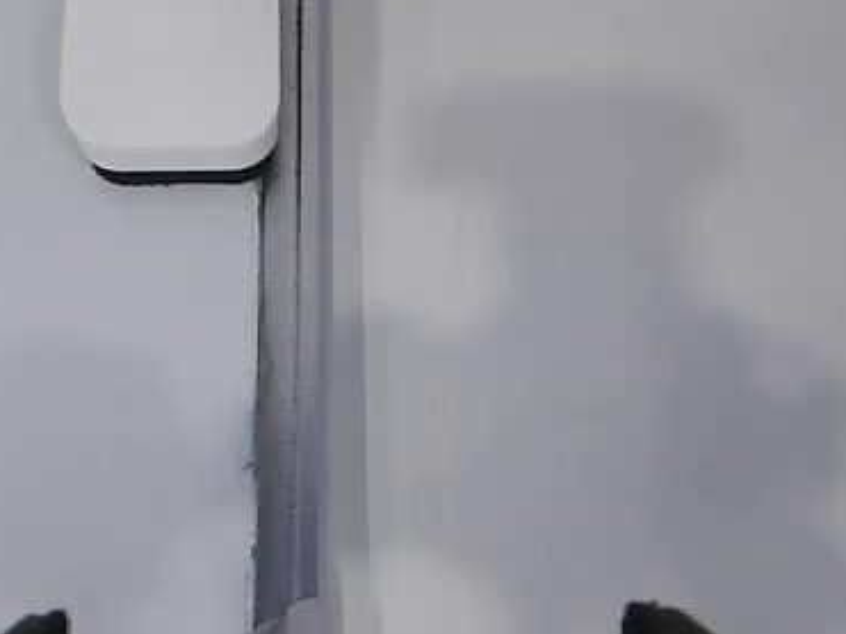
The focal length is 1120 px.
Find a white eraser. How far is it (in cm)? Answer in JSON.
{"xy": [172, 21], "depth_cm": 32.0}
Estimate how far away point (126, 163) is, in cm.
31.8
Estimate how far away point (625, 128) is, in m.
0.362
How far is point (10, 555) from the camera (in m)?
0.292
